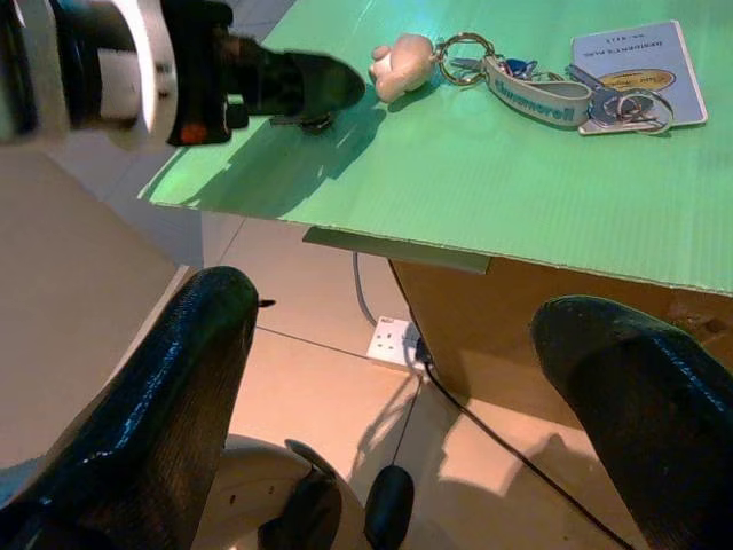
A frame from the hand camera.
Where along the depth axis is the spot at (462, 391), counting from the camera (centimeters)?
70 centimeters or so.
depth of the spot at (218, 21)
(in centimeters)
I'd estimate 19 centimeters.
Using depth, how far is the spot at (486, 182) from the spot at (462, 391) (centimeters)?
54 centimeters or so.
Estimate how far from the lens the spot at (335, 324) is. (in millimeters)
About 843 millimeters from the camera.
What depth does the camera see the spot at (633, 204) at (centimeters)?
Estimated at 19 centimeters.
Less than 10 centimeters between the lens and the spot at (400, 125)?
no
